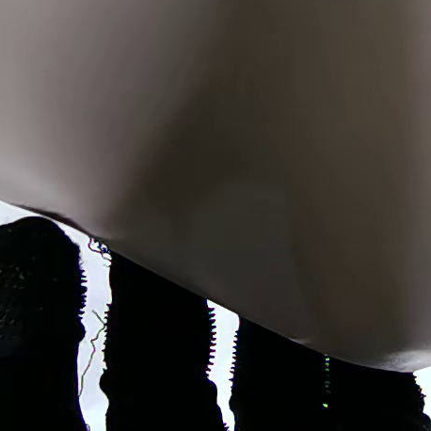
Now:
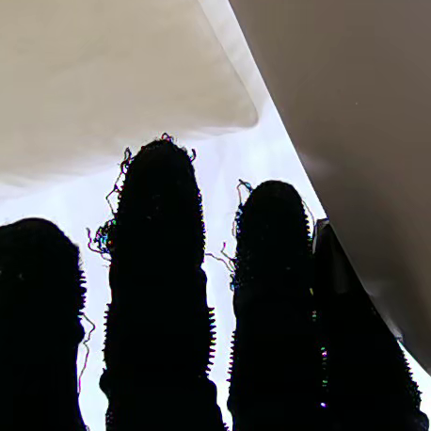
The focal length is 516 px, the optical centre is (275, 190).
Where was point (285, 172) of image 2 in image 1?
hidden
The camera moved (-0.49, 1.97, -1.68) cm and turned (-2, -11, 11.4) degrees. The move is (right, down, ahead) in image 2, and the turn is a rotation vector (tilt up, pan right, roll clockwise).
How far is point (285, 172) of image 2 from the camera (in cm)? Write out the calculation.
In image 1: hidden, so can't triangulate
Depth ≈ 53.5 cm
